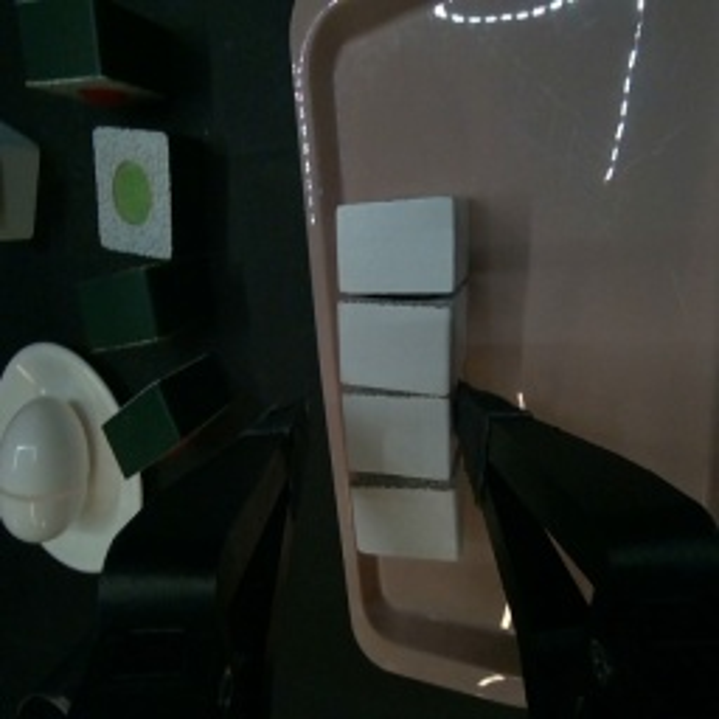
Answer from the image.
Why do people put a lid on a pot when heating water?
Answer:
A lid keeps the heat in so the water boils sooner.
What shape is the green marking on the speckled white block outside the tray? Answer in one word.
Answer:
Oval
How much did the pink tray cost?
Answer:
Can't tell from the photo.
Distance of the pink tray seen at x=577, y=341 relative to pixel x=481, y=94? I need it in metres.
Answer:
0.077 m
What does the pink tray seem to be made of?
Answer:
It seems to be made of smooth, shiny plastic.
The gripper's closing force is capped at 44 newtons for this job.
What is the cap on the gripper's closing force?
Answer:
44 newtons
